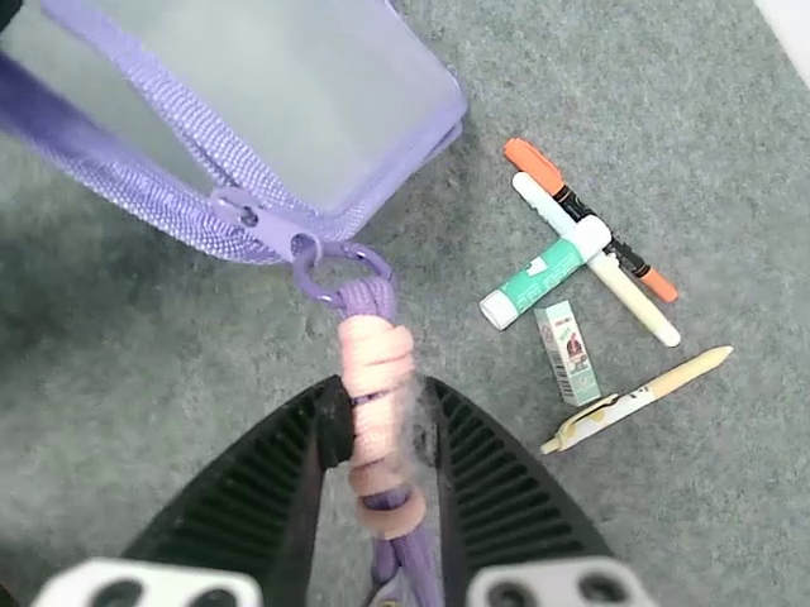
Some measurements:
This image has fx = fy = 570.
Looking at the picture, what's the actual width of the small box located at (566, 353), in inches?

0.8 in

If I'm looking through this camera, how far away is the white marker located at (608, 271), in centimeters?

33.6 cm

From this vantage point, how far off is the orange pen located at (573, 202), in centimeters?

33.1 cm

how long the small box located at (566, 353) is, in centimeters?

5.8 cm

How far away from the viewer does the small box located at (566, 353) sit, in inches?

12.5 in

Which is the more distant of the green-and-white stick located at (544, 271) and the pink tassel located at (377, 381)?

the green-and-white stick

